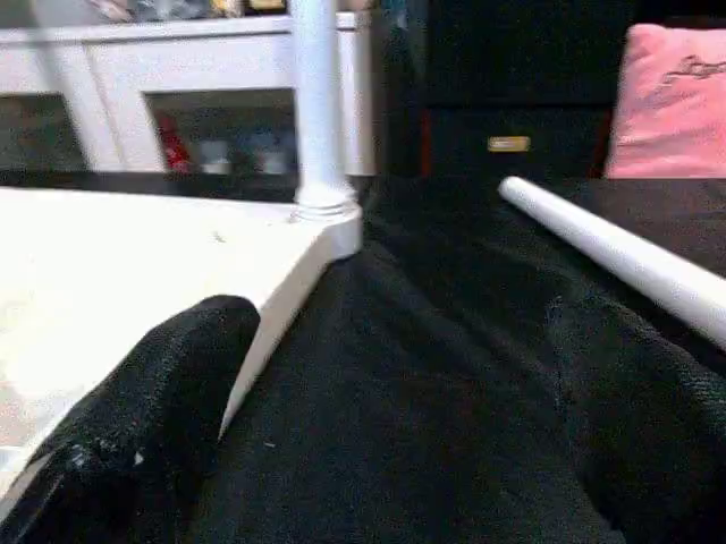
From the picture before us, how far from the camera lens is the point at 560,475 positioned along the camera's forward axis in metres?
0.20

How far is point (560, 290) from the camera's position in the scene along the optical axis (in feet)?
1.11
